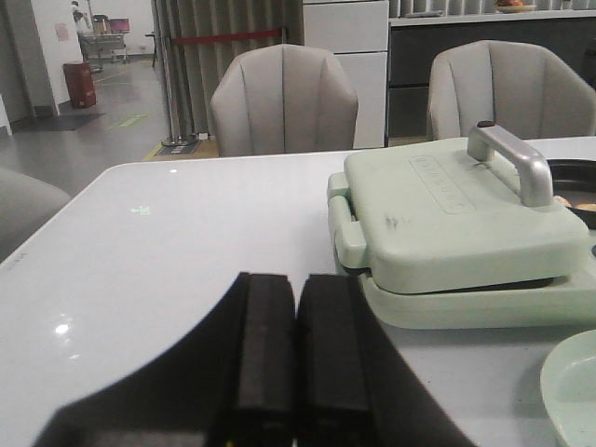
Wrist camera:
Query: Give me the range from the camera to the point at (214, 110). Report lengths in centimeters. Number only.
Result: 149.5
Query: Range to the point at (509, 76)? Report lengths in centimeters. Number only.
Result: 137.8
Query: Along the viewing direction, how far away is the point at (119, 259)? Report lengths in centimeters. Number only.
Result: 55.6
Query: Distance from the point at (214, 110) to the point at (509, 76)? Report lengths in centimeters. Number only.
Result: 91.8
